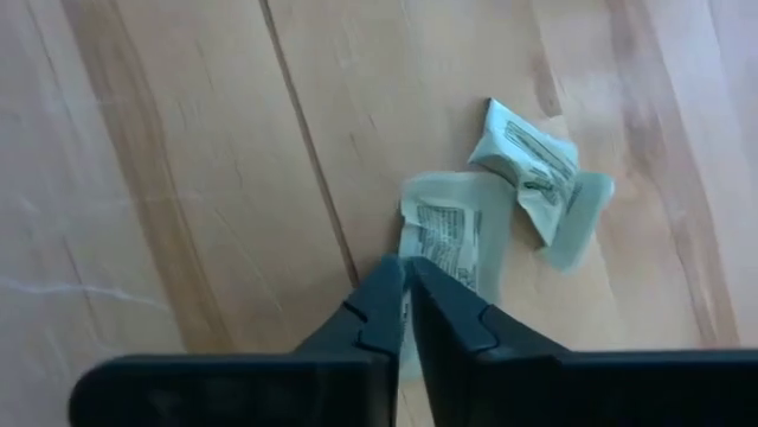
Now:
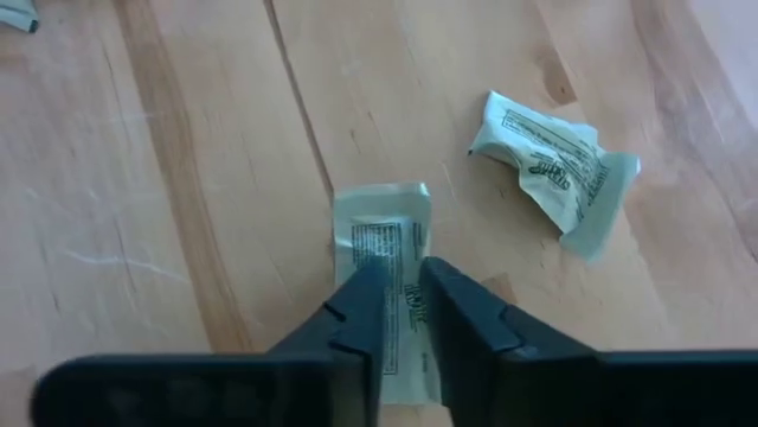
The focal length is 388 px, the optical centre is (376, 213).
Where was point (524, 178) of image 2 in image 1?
[521, 192]
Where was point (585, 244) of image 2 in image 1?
[565, 256]
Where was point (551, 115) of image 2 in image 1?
[541, 128]
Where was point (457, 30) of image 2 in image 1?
[460, 29]
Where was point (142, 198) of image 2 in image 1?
[100, 209]
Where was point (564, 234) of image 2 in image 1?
[547, 247]
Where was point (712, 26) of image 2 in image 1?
[669, 52]
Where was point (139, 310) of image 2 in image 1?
[104, 345]
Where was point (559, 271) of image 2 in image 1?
[540, 279]
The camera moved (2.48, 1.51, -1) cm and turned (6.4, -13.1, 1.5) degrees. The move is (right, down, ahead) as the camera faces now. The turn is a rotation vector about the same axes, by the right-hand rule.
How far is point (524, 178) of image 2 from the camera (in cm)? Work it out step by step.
Same point in image 1: (521, 192)
Lens distortion: small
Corrected for the turn = (521, 192) rotated by (-6.4, 13.1, -1.5) degrees = (634, 230)
Disparity in x = 634 - 524 = 110 px
Pixels from centre = 634 - 376 = 258 px
Depth = (focal length * move right - pixels from centre * move ahead) / disparity = (388 * 2.48 - 258 * (-1)) / 110 = (962.24 - (-258)) / 110 = 1220.24 / 110 = 11.1 cm
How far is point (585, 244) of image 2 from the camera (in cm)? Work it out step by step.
Same point in image 1: (565, 256)
Lens distortion: small
Corrected for the turn = (565, 256) rotated by (-6.4, 13.1, -1.5) degrees = (699, 304)
Disparity in x = 699 - 585 = 114 px
Pixels from centre = 699 - 376 = 323 px
Depth = (focal length * move right - pixels from centre * move ahead) / disparity = (388 * 2.48 - 323 * (-1)) / 114 = (962.24 - (-323)) / 114 = 1285.24 / 114 = 11.3 cm
